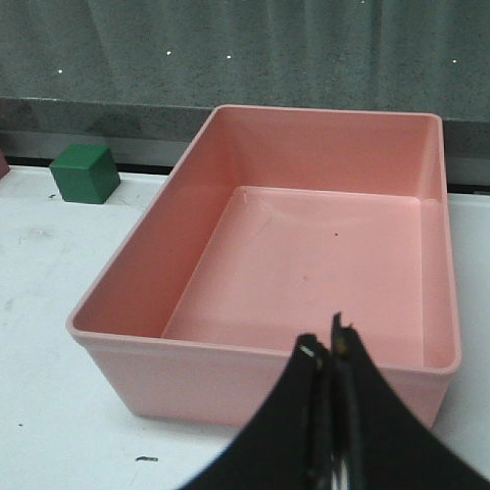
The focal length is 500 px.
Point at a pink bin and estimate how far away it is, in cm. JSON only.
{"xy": [294, 216], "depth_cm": 55.3}
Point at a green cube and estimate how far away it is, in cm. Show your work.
Position in the image: (85, 174)
Endpoints: (74, 145), (97, 204)
Apparent size = √((97 − 74)² + (204 − 145)²) = 63 px
Actual size ≈ 7.4 cm
Distance from the camera = focal length × actual size ÷ apparent size = 500 × 7.4 ÷ 63 = 58.7 cm
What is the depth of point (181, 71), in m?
0.637
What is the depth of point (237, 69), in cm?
64.0
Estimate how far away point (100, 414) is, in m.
0.379
